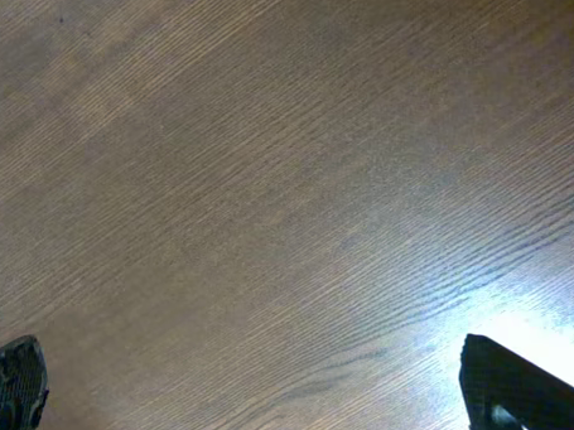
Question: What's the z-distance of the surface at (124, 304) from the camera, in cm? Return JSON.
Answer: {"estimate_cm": 32.1}

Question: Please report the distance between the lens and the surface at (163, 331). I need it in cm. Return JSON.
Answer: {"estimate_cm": 32.3}

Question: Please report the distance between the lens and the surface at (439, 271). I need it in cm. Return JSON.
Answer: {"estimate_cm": 33.1}

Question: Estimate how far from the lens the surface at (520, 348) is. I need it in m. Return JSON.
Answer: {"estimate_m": 0.337}

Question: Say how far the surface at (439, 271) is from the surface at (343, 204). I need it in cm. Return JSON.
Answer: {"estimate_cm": 9.0}

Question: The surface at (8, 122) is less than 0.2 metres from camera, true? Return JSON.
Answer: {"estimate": false}

